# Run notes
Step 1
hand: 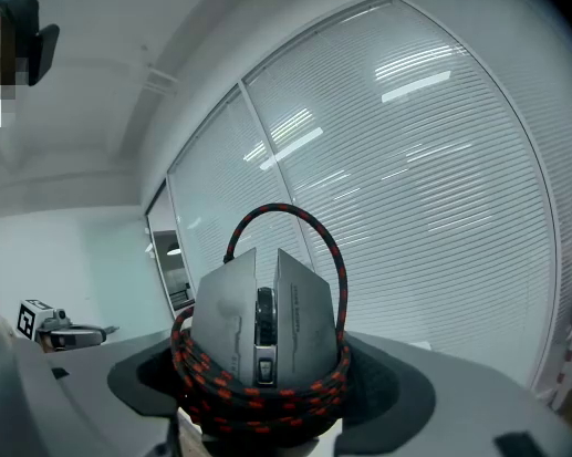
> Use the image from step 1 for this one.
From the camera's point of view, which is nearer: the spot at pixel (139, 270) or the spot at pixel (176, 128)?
spot at pixel (176, 128)
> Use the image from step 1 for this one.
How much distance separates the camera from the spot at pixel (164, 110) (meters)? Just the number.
1.7
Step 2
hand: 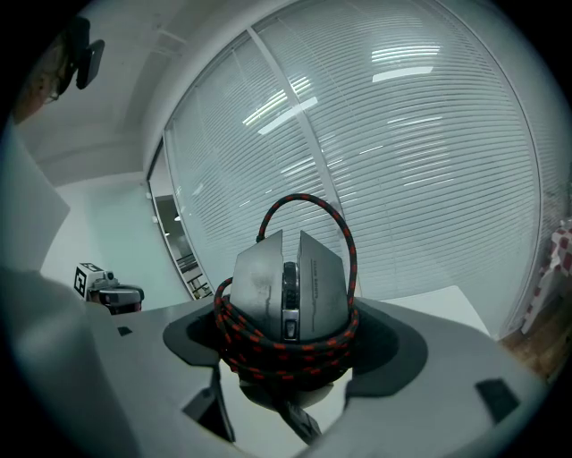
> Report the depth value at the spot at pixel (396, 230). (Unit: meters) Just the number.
0.5
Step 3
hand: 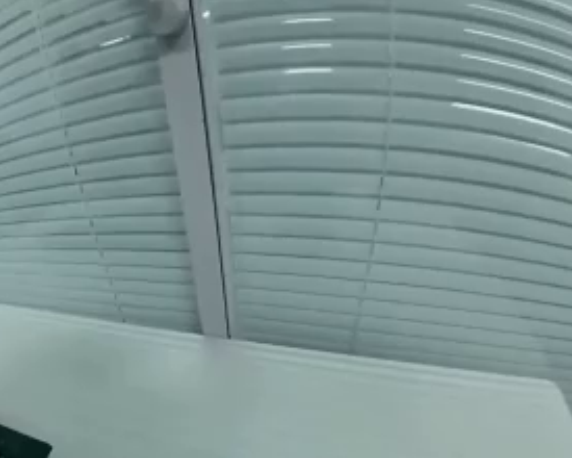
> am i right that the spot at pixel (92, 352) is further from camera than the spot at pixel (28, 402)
Yes.
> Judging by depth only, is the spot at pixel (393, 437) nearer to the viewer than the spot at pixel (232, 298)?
Yes.
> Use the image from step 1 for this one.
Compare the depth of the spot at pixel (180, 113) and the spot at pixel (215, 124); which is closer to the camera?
spot at pixel (215, 124)
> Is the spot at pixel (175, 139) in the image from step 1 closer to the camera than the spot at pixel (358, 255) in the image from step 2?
No.
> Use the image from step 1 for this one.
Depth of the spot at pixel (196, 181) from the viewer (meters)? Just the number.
1.4
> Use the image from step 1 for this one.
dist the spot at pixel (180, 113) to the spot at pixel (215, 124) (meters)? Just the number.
0.7
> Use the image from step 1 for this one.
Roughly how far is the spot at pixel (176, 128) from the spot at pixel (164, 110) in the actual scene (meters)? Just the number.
0.7
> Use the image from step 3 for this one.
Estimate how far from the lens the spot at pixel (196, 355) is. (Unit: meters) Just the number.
0.3
